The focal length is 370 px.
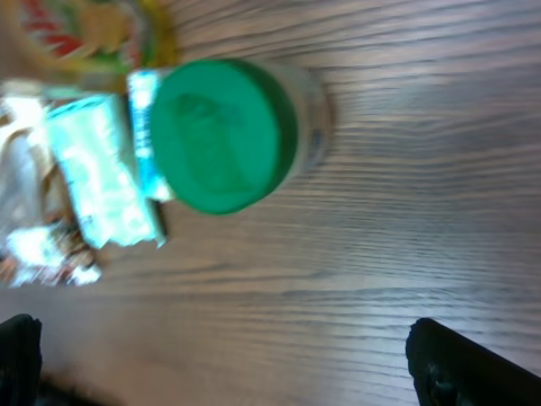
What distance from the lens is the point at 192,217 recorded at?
0.902ft

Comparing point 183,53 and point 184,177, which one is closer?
point 184,177

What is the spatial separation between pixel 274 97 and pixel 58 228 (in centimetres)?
27.2

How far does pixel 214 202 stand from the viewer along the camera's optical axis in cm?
15.9

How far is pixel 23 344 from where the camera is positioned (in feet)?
0.27

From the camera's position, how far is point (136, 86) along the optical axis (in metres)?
0.20

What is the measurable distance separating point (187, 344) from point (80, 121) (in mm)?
208

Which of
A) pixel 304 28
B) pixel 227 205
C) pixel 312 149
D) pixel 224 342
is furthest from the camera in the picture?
pixel 224 342

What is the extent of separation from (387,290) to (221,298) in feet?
0.41

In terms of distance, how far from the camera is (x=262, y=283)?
0.875ft

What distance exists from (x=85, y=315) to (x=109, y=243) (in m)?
0.11

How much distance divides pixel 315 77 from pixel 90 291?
1.008ft

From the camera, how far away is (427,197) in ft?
0.67

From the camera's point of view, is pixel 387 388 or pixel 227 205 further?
pixel 387 388

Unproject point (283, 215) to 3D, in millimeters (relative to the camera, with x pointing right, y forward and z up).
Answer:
(8, 243, -8)

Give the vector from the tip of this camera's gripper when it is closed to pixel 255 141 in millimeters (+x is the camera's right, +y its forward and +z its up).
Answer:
(4, 49, 58)

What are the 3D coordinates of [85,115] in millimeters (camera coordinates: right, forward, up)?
(-133, 250, 63)

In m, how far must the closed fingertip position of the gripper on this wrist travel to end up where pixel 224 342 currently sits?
0.22

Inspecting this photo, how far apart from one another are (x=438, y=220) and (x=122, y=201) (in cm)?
21.3

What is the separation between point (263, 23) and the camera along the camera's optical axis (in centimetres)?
21.1

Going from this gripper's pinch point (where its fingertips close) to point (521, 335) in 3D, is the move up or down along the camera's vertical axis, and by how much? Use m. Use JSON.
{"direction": "down", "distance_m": 0.036}

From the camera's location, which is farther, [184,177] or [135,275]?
[135,275]

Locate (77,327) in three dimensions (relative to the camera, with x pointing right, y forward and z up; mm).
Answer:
(-218, 392, -141)

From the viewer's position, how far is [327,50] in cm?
20.2

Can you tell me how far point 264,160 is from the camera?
14.4 cm

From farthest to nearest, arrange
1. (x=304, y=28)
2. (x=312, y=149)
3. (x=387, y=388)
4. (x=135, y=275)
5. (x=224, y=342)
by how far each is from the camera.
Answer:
1. (x=135, y=275)
2. (x=224, y=342)
3. (x=387, y=388)
4. (x=304, y=28)
5. (x=312, y=149)

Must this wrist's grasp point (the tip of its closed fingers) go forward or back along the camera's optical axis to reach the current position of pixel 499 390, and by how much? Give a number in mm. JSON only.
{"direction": "back", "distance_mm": 26}
